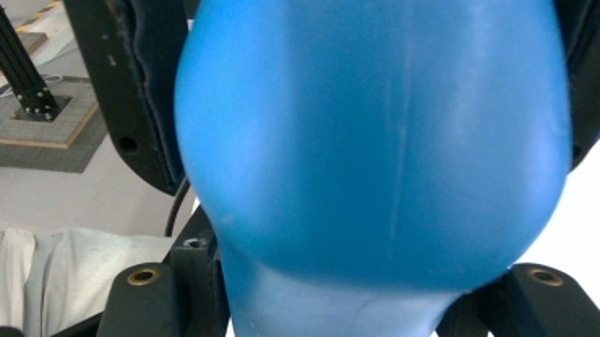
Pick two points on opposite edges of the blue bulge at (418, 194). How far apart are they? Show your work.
Actual size ≈ 4.8 cm
Opposite edges: (198, 194), (560, 194)
Size in the image = 560 − 198 = 362 px
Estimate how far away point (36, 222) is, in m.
1.182
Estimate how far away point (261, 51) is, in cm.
4.0
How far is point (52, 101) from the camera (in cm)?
153.3
